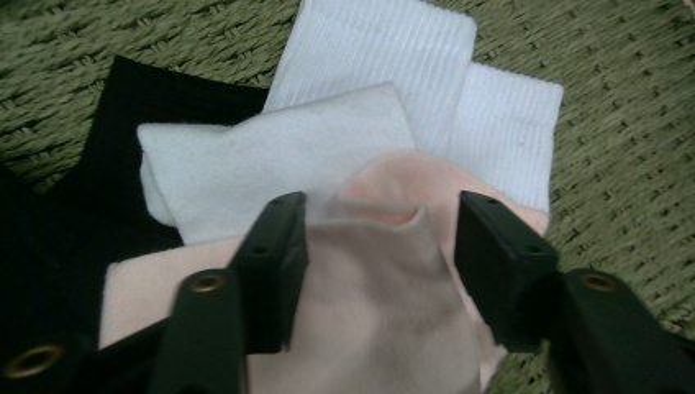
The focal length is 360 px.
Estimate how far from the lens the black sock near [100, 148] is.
approx. 12.2cm

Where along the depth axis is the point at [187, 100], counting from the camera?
approx. 12.9cm

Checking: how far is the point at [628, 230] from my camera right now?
approx. 17.3cm

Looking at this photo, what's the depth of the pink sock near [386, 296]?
approx. 9.1cm

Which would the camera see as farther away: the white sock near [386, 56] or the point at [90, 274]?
the white sock near [386, 56]

